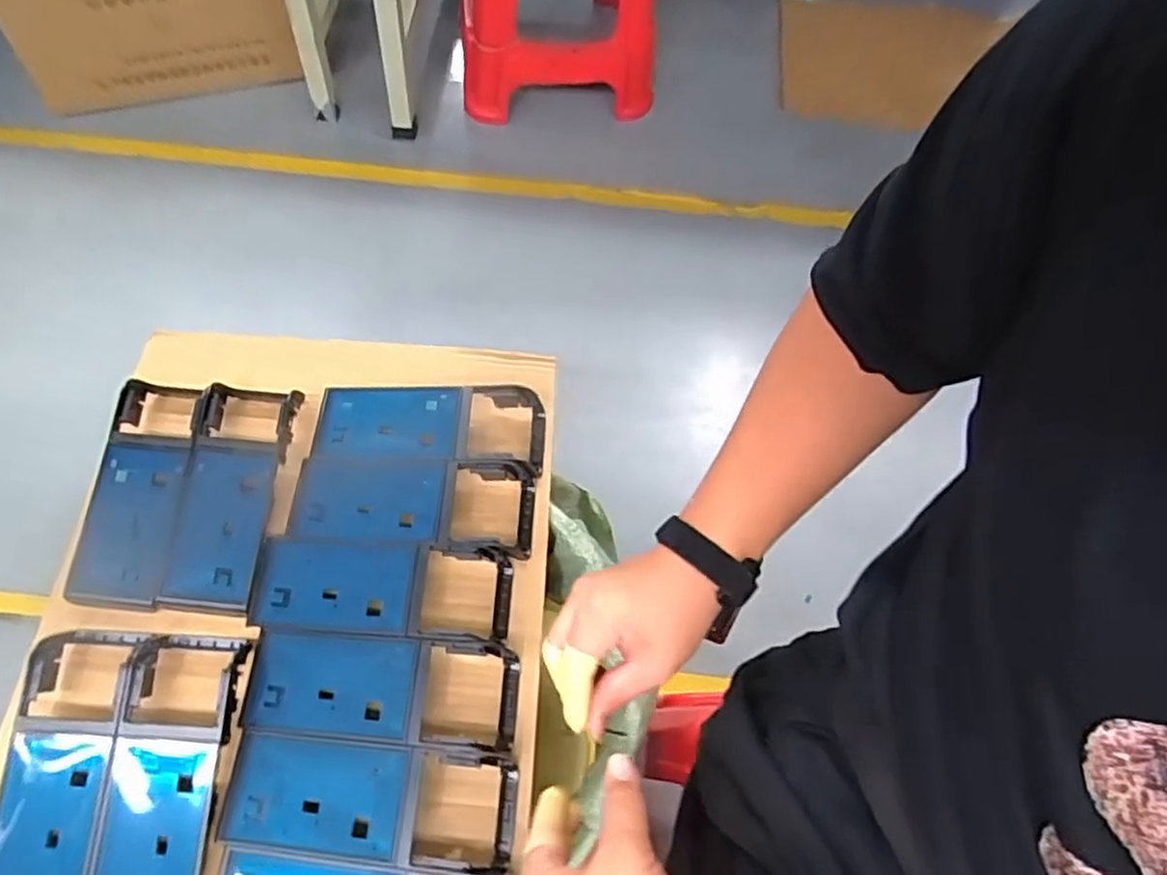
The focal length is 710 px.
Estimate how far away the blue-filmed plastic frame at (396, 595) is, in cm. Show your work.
Edge pixels: (256, 581), (511, 594)
True size: about 20.8 cm
Apparent size = sqrt((511 - 256)^2 + (594 - 581)^2) = 255 px
Depth = focal length * true size / apparent size = 710 * 20.8 / 255 = 57.9 cm
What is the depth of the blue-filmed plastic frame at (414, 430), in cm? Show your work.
Edge pixels: (320, 413), (546, 432)
True size: about 20.6 cm
Apparent size = sqrt((546 - 320)^2 + (432 - 413)^2) = 227 px
Depth = focal length * true size / apparent size = 710 * 20.6 / 227 = 64.4 cm
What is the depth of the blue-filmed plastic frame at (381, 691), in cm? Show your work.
Edge pixels: (251, 677), (519, 700)
True size: about 20.5 cm
Apparent size = sqrt((519 - 251)^2 + (700 - 677)^2) = 269 px
Depth = focal length * true size / apparent size = 710 * 20.5 / 269 = 54.1 cm
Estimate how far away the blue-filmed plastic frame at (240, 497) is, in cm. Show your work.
Edge pixels: (254, 390), (206, 610)
True size: about 19.7 cm
Apparent size = sqrt((254 - 206)^2 + (610 - 390)^2) = 225 px
Depth = focal length * true size / apparent size = 710 * 19.7 / 225 = 62.2 cm
